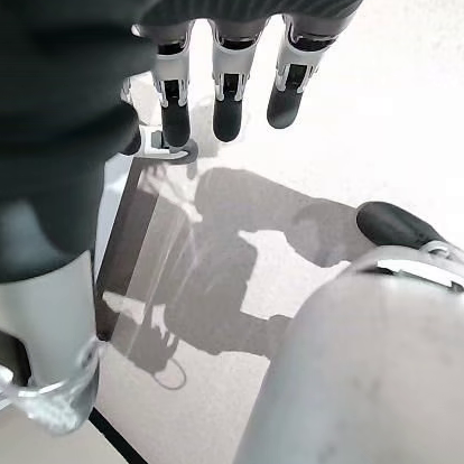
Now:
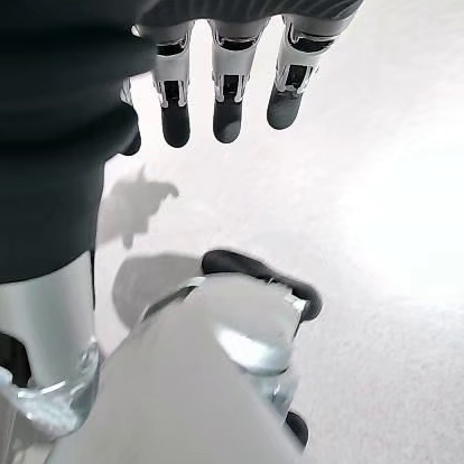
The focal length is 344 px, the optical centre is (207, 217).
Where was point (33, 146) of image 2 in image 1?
on the gripper
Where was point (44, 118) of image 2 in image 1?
on the gripper
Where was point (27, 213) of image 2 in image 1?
on the gripper
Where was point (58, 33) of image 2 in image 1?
on the gripper
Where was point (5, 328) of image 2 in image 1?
on the gripper
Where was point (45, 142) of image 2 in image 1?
on the gripper
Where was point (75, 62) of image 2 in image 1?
on the gripper
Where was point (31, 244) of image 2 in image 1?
on the gripper
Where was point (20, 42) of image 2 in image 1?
on the gripper
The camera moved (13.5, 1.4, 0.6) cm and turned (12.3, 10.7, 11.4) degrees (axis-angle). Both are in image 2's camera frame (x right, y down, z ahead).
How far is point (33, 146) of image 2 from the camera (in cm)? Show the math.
In image 1: it moves with the camera, so can't triangulate
Depth by eye ≈ 5.2 cm
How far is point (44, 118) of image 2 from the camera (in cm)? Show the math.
In image 1: it moves with the camera, so can't triangulate
Depth by eye ≈ 5.1 cm
